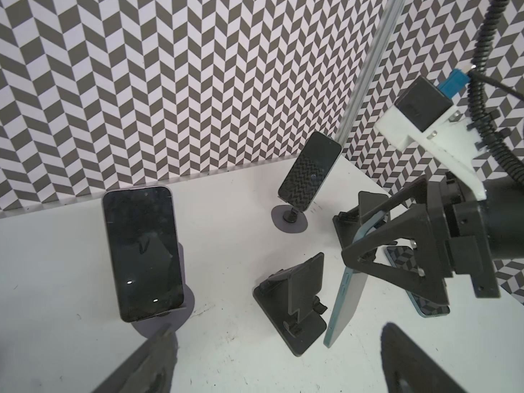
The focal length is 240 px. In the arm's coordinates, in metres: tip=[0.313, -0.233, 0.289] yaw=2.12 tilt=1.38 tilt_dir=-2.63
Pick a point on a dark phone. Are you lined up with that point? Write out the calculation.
Dark phone: pixel (144, 253)
Going straight down, the gripper lands: below the picture
Offset right in the picture ≈ -0.120 m
Offset up in the picture ≈ 0.146 m
Picture right, in the arm's axes = (cos(yaw), sin(yaw)) = (cos(2.12), sin(2.12)) = (-0.522, 0.853)
Picture up, in the arm's axes = (-sin(yaw), cos(yaw)) = (-0.853, -0.522)
Move = offset right × picture right + offset up × picture up = -0.120 × (-0.522, 0.853) + 0.146 × (-0.853, -0.522) = (-0.062, -0.179) m
Goal = tip + move = (0.313, -0.233) + (-0.062, -0.179) = (0.251, -0.412) m
Distance to move = √((-0.062)² + (-0.179)²) = 0.189 m
Lined up (within 0.02 m)? 0.189 ≥ 0.02, so no
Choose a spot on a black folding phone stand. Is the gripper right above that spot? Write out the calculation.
Black folding phone stand: pixel (295, 298)
Going straight down, the gripper lands: below the picture
Offset right in the picture ≈ 0.073 m
Offset up in the picture ≈ 0.133 m
Picture right, in the arm's axes = (cos(yaw), sin(yaw)) = (cos(2.12), sin(2.12)) = (-0.522, 0.853)
Picture up, in the arm's axes = (-sin(yaw), cos(yaw)) = (-0.853, -0.522)
Move = offset right × picture right + offset up × picture up = 0.073 × (-0.522, 0.853) + 0.133 × (-0.853, -0.522) = (-0.152, -0.007) m
Goal = tip + move = (0.313, -0.233) + (-0.152, -0.007) = (0.161, -0.240) m
Distance to move = √((-0.152)² + (-0.007)²) = 0.152 m
Lined up (within 0.02 m)? 0.152 ≥ 0.02, so no
